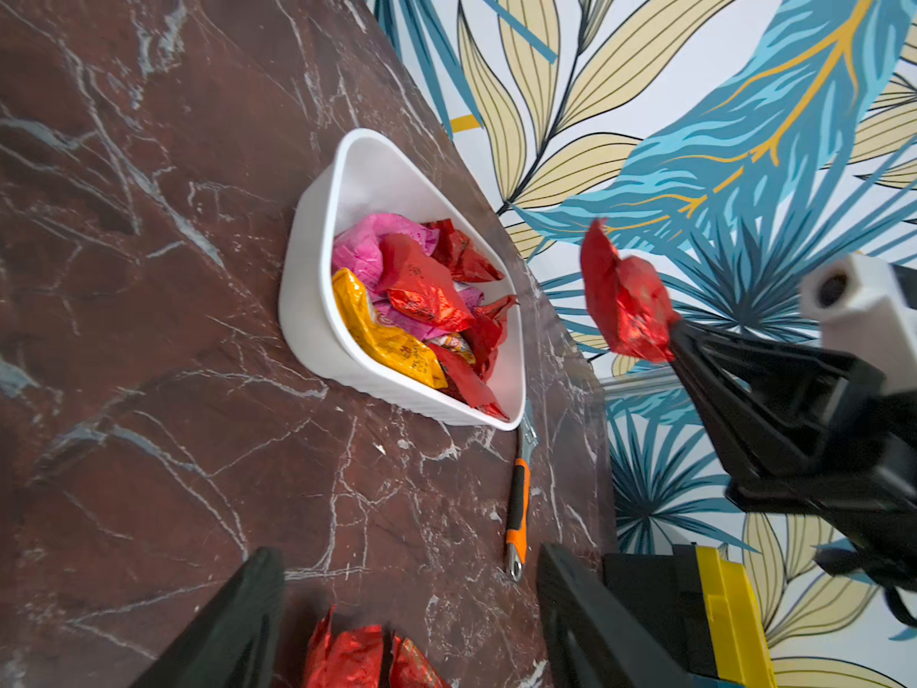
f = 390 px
aim check on the yellow bag located at (385,342), tolerance 0.5 inches
Return a boolean. false
How far to the left or right of where the gripper is pointing is the white storage box located at (370,182)? Answer in inches. left 1 inch
How far forward must the end effector still travel before its fingertips draw even with the white storage box located at (370,182)? Answer in inches. about 10 inches
In its own camera frame, must the tool tip rise or drop to point straight at the white storage box located at (370,182)? up
Please estimate how far the yellow bag located at (385,342) lies ahead of the gripper tips along its pointing axis. Answer in inches. about 6 inches
